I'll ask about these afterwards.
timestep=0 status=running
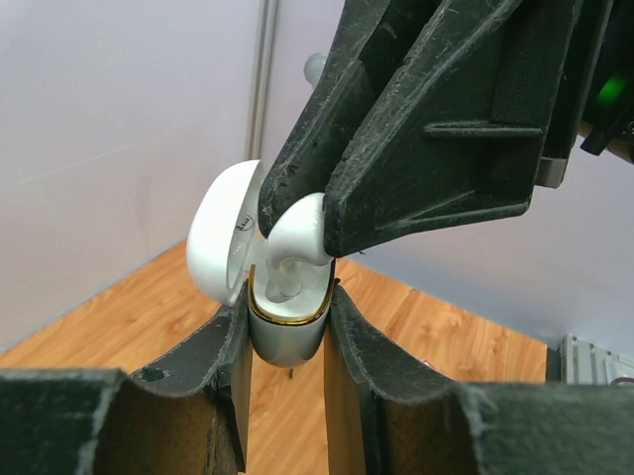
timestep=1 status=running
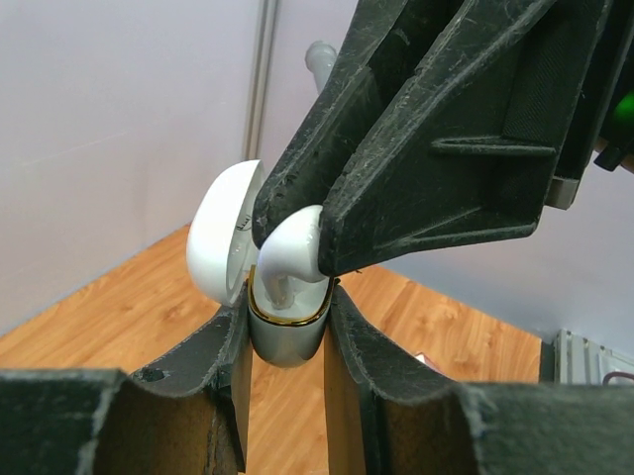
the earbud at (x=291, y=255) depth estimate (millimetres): 86
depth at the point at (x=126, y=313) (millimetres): 652
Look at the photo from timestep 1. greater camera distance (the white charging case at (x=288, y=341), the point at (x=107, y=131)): point at (x=107, y=131)
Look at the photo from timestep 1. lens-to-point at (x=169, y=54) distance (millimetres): 650
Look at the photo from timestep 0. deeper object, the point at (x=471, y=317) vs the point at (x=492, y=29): point at (x=471, y=317)
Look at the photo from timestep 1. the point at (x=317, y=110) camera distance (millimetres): 100
